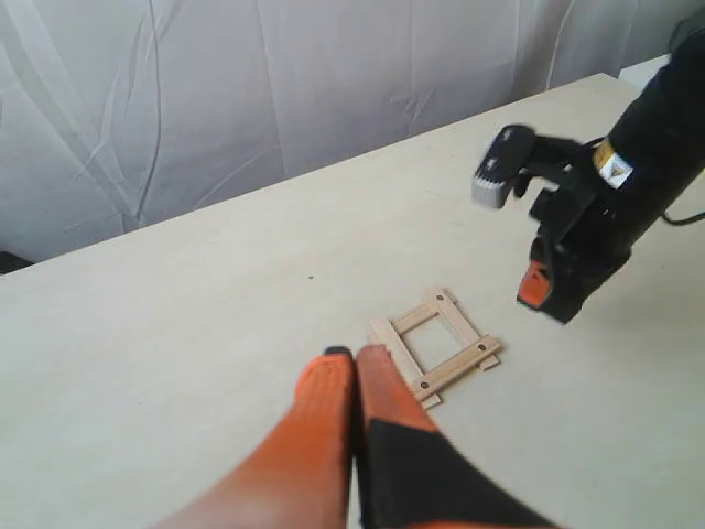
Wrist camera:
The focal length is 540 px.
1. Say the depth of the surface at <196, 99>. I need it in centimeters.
Depth: 79.0 cm.
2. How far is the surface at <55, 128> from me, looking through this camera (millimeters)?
It's 729 mm away.
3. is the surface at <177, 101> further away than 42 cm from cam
Yes
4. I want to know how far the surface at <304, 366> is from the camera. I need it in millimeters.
The depth is 549 mm.
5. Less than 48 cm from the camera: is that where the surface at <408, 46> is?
No
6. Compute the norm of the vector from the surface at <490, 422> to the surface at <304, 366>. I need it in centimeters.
The distance is about 18.6 cm.
